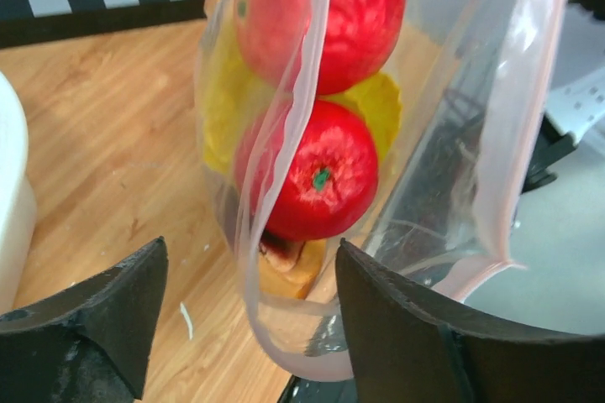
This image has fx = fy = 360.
[request] Find a glossy red toy apple and give the pixel.
[reply] x=321, y=172
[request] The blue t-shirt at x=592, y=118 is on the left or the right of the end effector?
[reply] Blue t-shirt not visible
